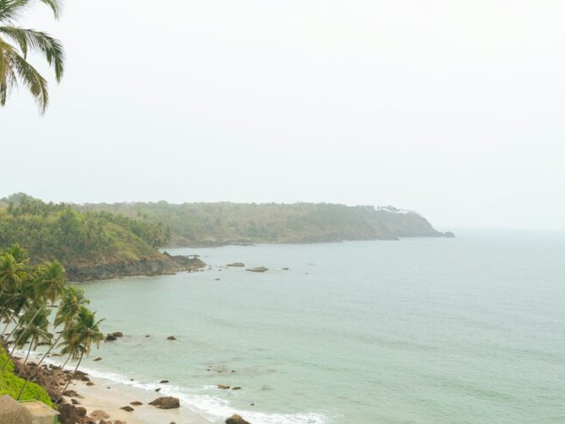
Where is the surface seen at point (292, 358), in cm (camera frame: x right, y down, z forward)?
(95, 1455, 5211)

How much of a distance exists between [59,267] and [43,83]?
79.7 feet

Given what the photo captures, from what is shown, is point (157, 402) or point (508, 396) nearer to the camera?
point (157, 402)

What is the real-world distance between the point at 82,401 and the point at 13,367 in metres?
6.07

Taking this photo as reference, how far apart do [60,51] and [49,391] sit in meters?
26.9

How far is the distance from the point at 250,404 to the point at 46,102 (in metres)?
28.3

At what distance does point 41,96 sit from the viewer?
16694 mm

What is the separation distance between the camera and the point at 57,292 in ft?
123

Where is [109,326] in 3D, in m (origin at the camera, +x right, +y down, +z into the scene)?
(-20.77, 13.75, 61.39)

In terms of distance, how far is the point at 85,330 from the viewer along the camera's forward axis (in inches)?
1356

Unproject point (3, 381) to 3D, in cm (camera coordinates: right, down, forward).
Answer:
(-1729, 1047, 3122)

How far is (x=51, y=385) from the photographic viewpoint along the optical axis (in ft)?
121

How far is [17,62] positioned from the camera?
16.0 meters

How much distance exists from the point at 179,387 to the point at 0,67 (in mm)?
32269

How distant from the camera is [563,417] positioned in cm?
3949

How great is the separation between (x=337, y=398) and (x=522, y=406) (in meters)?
13.9

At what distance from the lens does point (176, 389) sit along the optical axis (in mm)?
40533

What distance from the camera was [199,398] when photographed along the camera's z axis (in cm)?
3868

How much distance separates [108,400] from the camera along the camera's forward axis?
37096 mm

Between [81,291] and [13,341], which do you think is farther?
[13,341]
